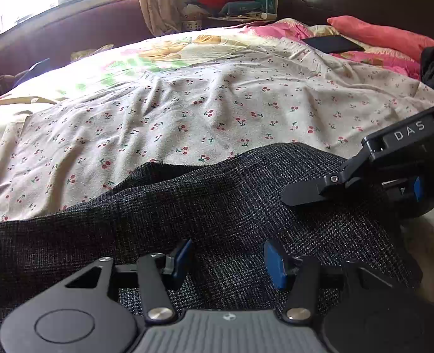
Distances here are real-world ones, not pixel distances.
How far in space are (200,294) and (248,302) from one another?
30mm

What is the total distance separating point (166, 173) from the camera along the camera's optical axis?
8.11 inches

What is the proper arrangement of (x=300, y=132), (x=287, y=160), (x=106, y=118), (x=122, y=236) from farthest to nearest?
(x=106, y=118)
(x=300, y=132)
(x=287, y=160)
(x=122, y=236)

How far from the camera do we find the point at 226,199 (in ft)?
0.574

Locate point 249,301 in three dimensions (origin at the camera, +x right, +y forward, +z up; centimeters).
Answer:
(1.9, 12.5, -7.4)

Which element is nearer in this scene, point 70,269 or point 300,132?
point 70,269

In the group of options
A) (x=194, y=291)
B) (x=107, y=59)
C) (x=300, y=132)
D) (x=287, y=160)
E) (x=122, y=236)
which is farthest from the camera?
(x=107, y=59)

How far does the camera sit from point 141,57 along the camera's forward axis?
0.599 metres

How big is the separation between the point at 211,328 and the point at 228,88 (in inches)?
13.47

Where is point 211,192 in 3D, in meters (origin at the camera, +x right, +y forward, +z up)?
(-0.004, 0.178, -0.012)

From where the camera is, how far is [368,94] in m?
0.339

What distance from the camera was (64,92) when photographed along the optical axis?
46.4 centimetres

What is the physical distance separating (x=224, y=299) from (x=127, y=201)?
10.0 centimetres

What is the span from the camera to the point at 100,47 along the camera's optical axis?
1.464m

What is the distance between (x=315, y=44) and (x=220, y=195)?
0.807 metres

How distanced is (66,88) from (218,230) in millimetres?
568

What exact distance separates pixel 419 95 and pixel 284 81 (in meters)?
0.377

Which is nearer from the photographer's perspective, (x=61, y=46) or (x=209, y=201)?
(x=209, y=201)

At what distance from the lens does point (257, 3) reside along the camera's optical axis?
1343mm

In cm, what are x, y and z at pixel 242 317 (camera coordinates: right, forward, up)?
(0.7, 5.7, -3.9)

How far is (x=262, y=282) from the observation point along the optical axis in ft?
0.433

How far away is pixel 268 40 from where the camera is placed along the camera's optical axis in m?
0.654

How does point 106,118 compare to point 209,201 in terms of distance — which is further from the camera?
point 106,118
